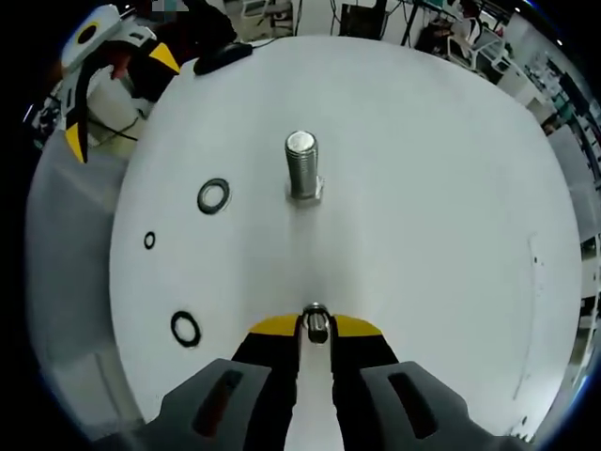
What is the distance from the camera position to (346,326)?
0.299 ft

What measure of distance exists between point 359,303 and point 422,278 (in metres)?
0.059

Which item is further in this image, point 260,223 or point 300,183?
point 260,223

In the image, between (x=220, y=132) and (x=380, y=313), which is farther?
(x=220, y=132)

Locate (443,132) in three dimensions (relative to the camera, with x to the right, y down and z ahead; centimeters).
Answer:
(17.0, -12.1, 18.4)

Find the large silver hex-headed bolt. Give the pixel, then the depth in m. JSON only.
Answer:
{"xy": [303, 169], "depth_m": 0.115}

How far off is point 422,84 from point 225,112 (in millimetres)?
293

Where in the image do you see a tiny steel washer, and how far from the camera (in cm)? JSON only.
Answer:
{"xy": [148, 240], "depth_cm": 15.6}

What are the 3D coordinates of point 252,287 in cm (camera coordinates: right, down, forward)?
(-4.2, 4.4, 14.5)

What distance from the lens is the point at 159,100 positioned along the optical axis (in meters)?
0.218

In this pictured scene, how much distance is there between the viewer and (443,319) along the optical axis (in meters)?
0.133

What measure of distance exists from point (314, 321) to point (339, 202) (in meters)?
0.094

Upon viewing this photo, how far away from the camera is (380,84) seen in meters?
0.206

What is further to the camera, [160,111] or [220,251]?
[160,111]

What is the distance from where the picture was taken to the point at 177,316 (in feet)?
0.453

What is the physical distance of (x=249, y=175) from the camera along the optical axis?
6.68 inches

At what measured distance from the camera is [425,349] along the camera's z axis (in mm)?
127

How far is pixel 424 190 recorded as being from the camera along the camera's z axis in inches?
6.44

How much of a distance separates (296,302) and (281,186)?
0.095 meters
